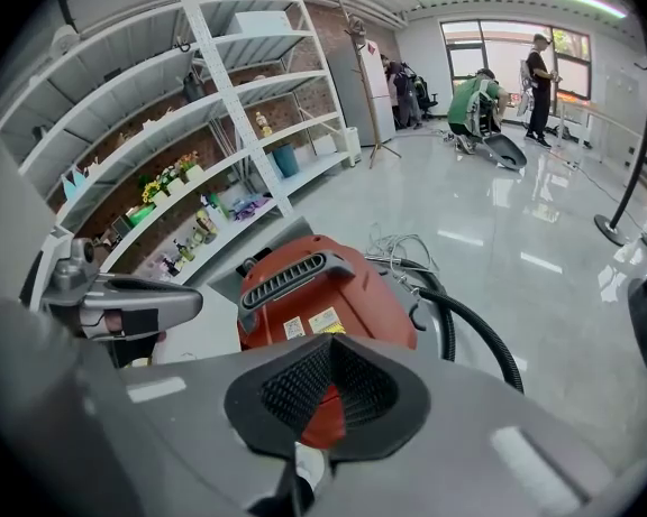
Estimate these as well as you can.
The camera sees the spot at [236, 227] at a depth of 1143 millimeters.
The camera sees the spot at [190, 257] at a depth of 1017 millimeters.
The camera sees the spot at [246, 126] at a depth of 905 millimeters.
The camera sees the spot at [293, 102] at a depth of 1568 millimeters.
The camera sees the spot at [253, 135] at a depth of 963 millimeters.
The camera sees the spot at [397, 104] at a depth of 2513 millimeters.
